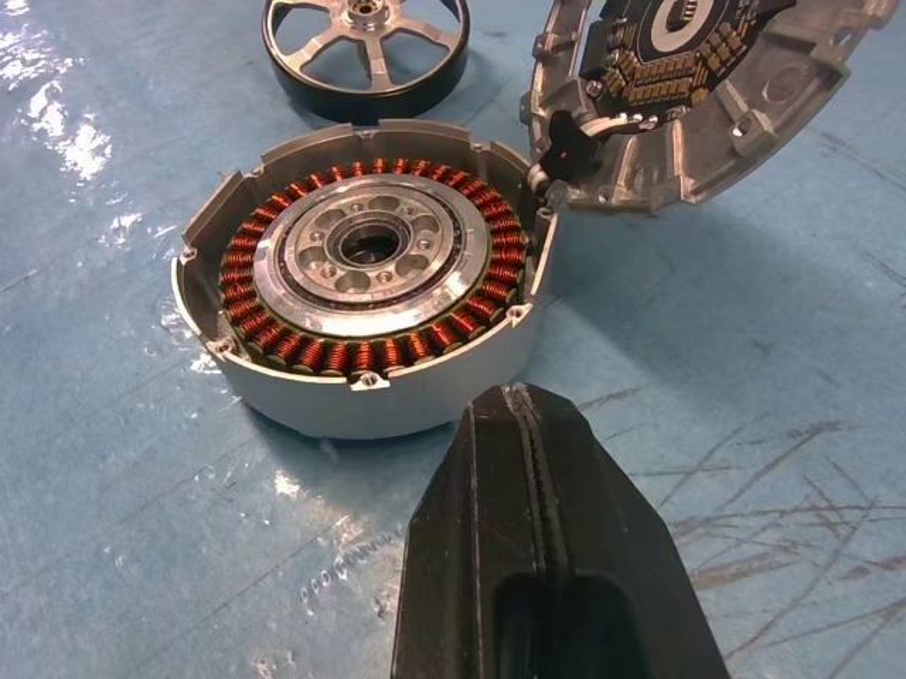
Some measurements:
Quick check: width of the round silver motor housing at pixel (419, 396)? 9.0 cm.
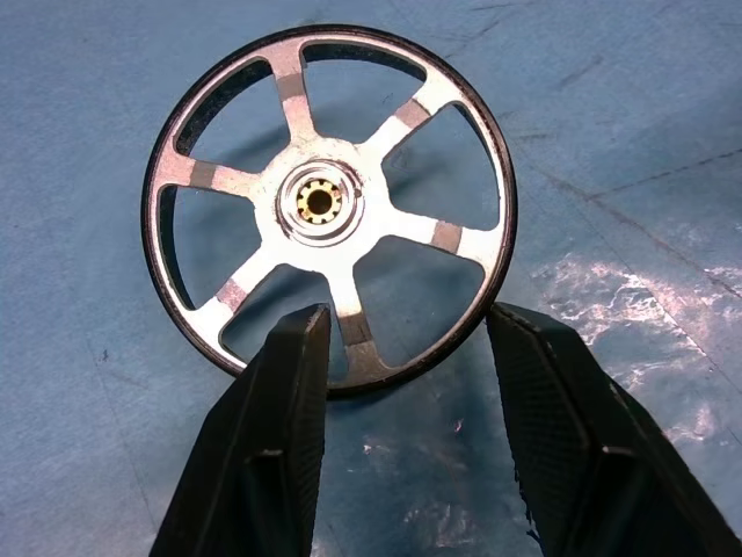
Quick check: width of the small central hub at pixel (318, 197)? 1.0 cm.
